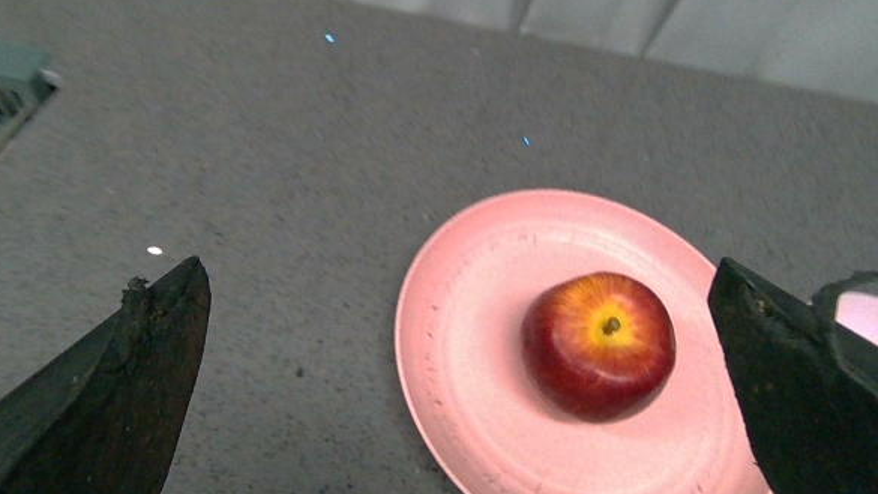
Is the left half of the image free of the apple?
Yes

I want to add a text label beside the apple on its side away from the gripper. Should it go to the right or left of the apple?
Right

